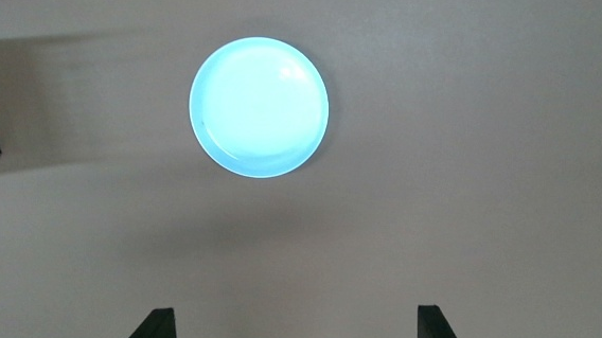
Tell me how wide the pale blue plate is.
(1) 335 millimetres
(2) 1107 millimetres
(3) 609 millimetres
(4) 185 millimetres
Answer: 4
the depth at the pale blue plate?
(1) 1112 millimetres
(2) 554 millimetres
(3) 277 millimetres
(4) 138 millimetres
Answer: 2
